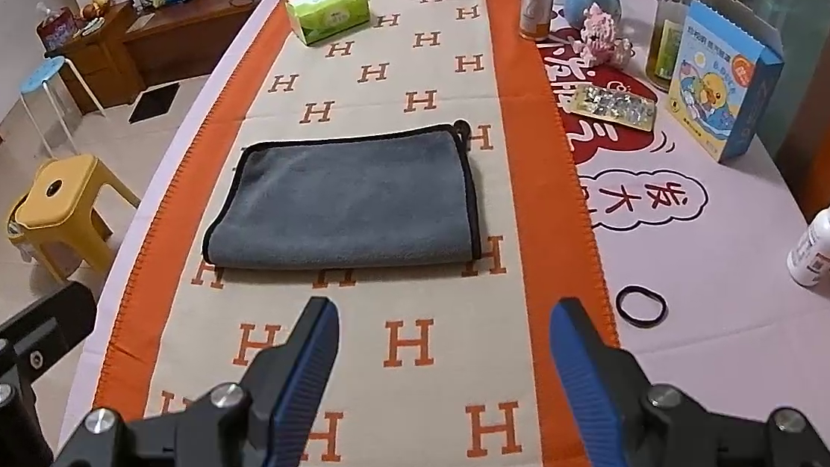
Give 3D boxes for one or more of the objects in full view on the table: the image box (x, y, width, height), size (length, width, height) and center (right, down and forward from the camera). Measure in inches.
1. gray folded towel: [203, 121, 278, 149], [11.4, 7.5, 1.1], [-3.2, -1.6, 19.8] in

